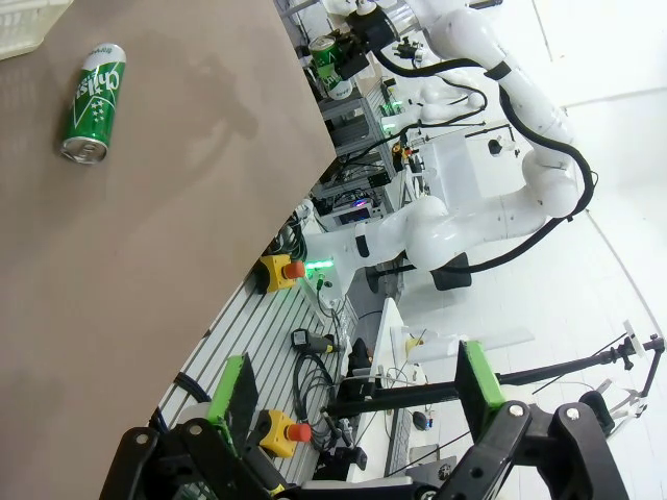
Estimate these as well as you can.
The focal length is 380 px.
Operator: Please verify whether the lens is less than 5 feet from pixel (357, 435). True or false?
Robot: true
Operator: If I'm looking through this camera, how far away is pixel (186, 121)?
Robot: about 1.6 feet
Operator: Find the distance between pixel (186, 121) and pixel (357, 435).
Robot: about 2.8 feet
